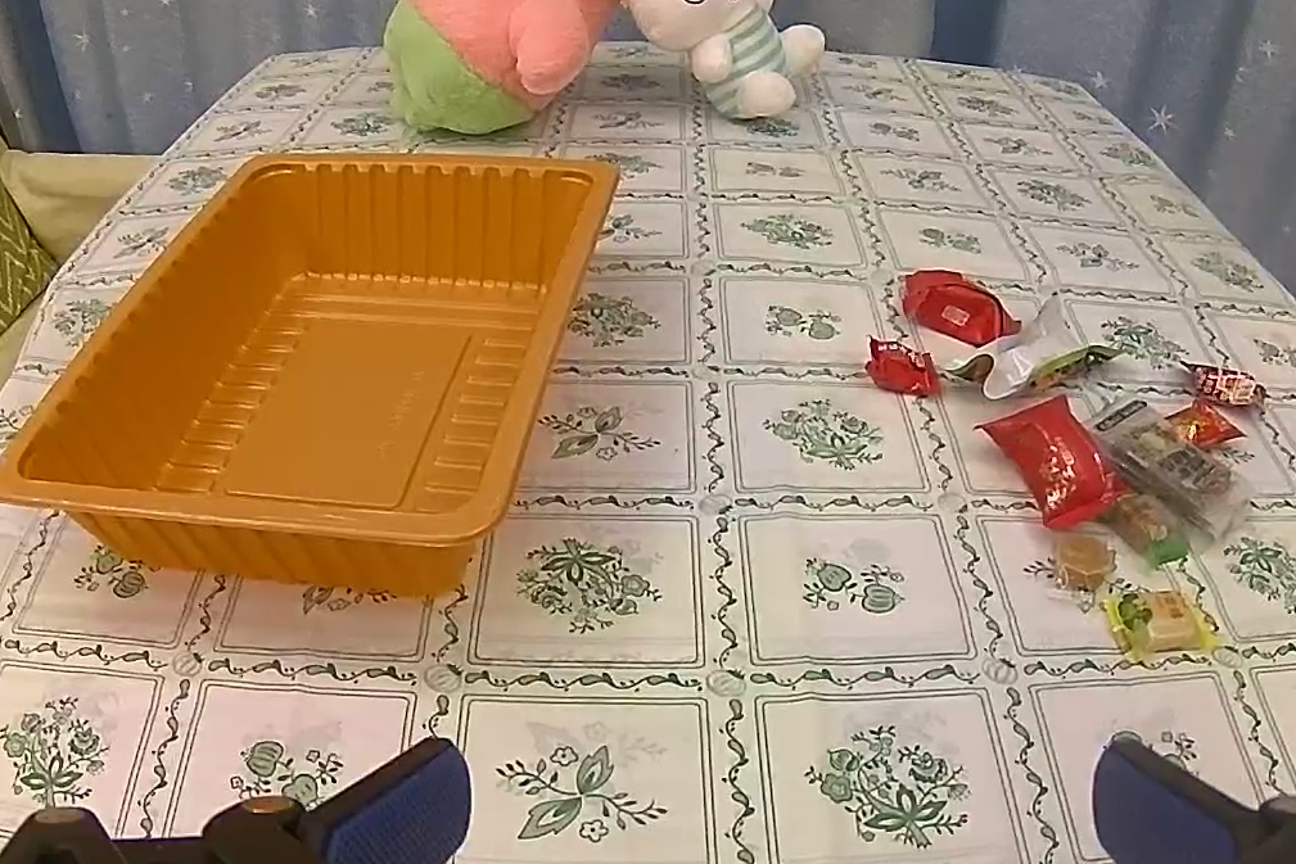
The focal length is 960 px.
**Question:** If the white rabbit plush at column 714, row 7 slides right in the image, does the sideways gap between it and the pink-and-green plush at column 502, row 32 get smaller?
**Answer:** no

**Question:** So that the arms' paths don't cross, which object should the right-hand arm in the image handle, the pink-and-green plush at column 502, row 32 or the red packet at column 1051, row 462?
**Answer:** the red packet

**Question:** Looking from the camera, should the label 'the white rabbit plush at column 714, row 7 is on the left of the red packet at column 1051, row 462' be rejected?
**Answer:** no

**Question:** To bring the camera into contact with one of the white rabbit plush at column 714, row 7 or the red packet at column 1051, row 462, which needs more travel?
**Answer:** the white rabbit plush

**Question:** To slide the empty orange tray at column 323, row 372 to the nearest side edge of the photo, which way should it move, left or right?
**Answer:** left

